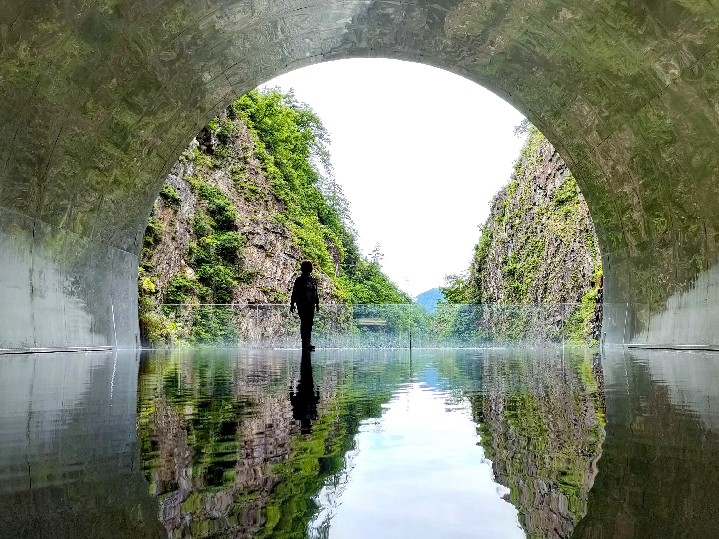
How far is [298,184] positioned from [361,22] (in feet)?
91.4

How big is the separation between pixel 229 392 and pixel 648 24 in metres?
8.19

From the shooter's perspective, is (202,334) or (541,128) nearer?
(541,128)

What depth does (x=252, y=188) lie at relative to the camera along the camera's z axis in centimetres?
3121

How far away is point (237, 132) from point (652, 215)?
22872 mm

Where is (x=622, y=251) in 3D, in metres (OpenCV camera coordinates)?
(5.82, -0.39, 14.46)

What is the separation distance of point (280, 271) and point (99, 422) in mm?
27000

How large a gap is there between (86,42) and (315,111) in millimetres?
38680

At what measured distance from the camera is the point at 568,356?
40.8ft

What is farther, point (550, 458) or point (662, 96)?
point (662, 96)

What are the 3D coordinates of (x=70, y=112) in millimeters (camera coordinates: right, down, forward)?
(-4517, -2452, 10570)

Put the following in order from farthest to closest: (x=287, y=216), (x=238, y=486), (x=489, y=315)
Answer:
(x=287, y=216) → (x=489, y=315) → (x=238, y=486)

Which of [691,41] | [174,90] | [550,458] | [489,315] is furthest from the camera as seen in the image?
[489,315]

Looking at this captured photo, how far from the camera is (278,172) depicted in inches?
1374

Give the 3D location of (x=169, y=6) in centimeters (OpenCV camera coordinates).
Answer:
(-282, -392, 1001)

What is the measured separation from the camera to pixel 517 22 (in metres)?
10.9

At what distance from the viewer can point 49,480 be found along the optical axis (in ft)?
6.54

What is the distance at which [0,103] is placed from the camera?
29.7 ft

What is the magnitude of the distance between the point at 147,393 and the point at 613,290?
12.6 m

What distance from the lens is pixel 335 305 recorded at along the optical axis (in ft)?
68.9

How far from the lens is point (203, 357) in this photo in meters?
13.3

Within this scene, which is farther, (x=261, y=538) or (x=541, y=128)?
(x=541, y=128)

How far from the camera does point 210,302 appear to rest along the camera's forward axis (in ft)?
85.2
